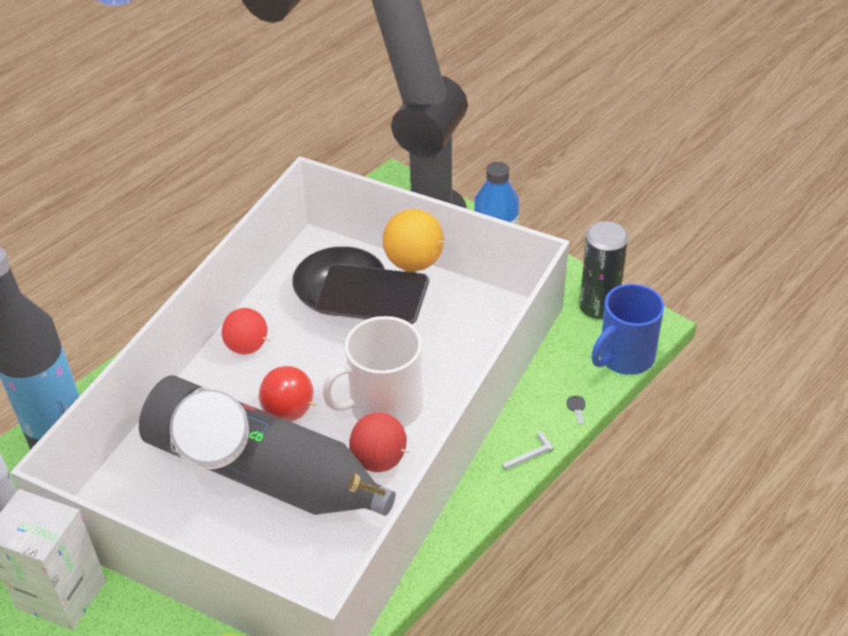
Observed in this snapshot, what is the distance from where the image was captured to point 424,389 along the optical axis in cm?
151.8

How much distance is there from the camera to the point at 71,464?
1.387 m

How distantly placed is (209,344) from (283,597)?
48.5cm

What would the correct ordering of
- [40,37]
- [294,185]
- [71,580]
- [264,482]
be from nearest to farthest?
[71,580], [264,482], [294,185], [40,37]

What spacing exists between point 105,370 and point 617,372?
63.1 cm

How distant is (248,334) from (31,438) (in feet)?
0.948

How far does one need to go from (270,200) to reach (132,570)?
0.538 meters

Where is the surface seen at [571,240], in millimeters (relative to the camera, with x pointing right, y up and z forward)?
(326, 170, 2659)

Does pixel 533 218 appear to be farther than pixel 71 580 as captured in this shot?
Yes

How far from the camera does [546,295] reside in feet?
4.965

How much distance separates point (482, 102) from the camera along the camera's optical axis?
9.907 feet

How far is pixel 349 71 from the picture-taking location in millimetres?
3125

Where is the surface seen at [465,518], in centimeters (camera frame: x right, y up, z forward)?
(4.8, -23.1, 138.5)

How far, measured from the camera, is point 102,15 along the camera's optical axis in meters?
3.337

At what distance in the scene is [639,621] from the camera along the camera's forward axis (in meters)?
2.006

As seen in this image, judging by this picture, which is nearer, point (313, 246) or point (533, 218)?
point (313, 246)

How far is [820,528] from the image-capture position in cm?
212.5
